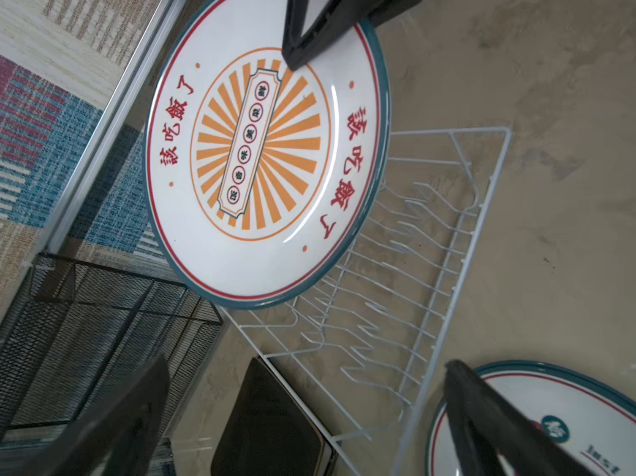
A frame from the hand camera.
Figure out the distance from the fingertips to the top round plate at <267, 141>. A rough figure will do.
5 inches

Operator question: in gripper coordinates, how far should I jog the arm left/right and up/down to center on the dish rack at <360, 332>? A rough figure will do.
right 4 inches, down 10 inches

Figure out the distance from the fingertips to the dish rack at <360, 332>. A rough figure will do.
14 inches

